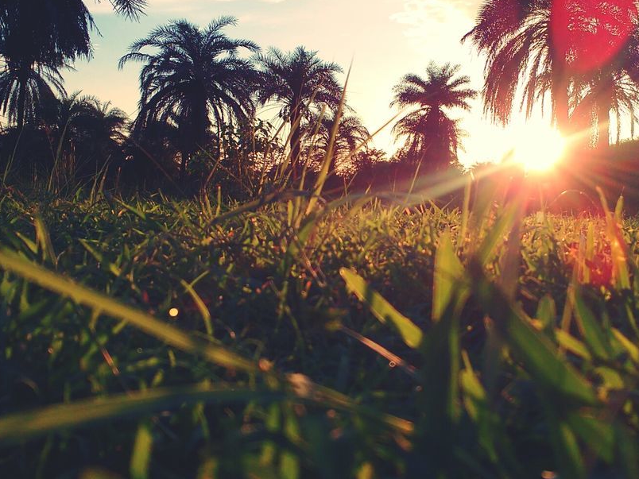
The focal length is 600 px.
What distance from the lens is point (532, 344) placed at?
537mm

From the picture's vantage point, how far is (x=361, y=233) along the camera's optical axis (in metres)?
1.99

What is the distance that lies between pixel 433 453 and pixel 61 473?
1.68ft

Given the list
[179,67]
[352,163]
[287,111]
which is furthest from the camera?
[179,67]

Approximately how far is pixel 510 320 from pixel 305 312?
0.71m

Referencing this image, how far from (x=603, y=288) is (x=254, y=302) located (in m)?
0.80

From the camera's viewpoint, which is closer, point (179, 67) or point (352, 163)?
point (352, 163)

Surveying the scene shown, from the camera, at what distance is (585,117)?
22.8 metres

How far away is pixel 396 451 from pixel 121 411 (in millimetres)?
318

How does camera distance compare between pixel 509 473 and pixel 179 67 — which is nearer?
pixel 509 473

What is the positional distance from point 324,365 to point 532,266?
79 cm

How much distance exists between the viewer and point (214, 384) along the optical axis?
92cm

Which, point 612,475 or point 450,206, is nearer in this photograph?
point 612,475

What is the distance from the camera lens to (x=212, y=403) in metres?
0.91

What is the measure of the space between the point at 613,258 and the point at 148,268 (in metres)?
1.12

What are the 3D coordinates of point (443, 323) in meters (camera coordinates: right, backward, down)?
(0.11, -0.54, 0.08)

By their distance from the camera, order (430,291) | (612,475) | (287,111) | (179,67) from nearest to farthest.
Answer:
1. (612,475)
2. (430,291)
3. (287,111)
4. (179,67)

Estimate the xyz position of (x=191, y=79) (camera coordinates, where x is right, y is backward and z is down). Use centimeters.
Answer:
(-602, -2898, -759)

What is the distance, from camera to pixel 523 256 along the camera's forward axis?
1.79m

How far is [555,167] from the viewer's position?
1990 mm

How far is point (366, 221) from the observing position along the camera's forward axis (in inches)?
86.6

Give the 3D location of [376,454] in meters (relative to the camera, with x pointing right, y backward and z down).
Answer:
(0.07, -0.71, 0.26)

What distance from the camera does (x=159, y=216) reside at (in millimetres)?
2601
